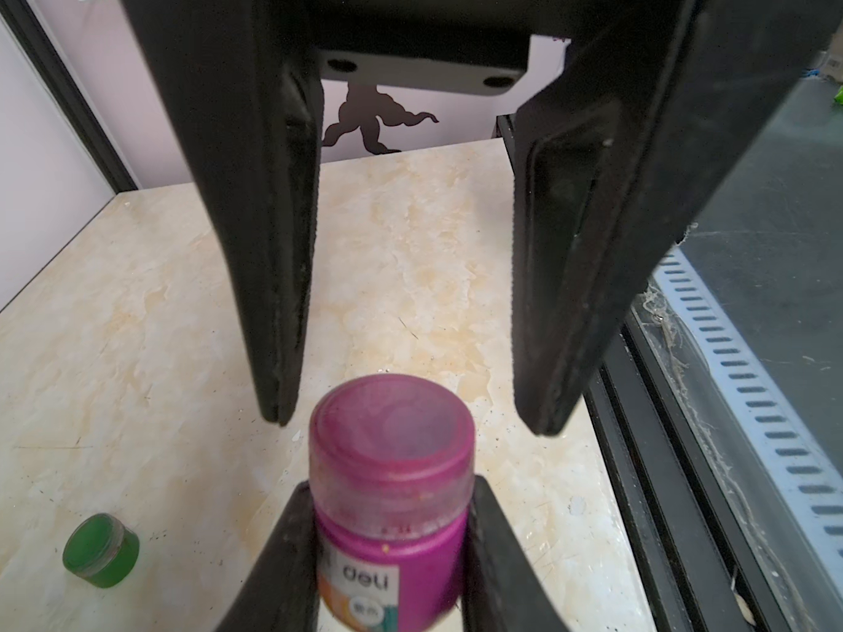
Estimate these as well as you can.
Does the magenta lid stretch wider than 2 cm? yes
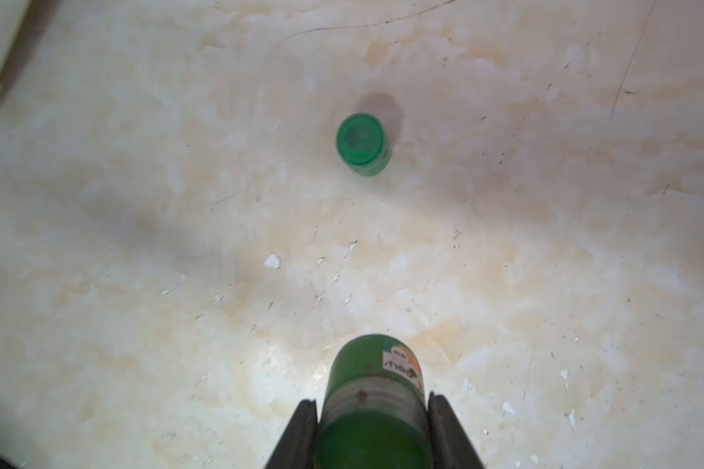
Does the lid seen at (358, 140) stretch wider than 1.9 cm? yes
